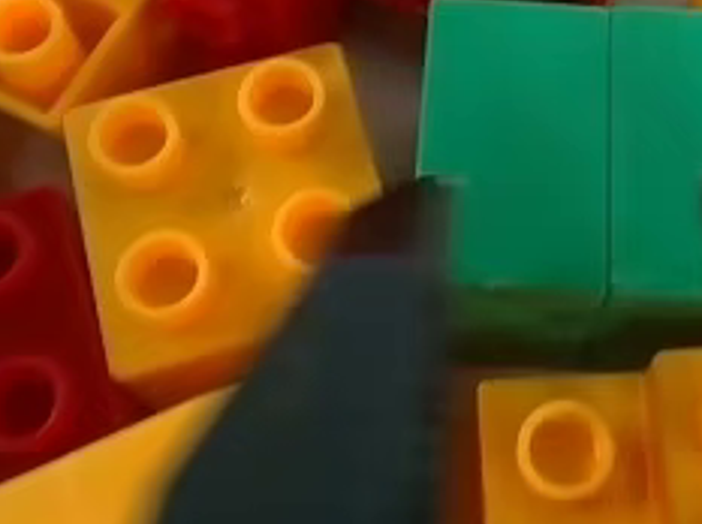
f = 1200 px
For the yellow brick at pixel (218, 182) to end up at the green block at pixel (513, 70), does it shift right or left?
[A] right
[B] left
[A]

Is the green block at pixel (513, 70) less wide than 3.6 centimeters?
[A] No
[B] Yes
[B]

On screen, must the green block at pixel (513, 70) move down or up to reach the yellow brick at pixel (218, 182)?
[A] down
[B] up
[A]

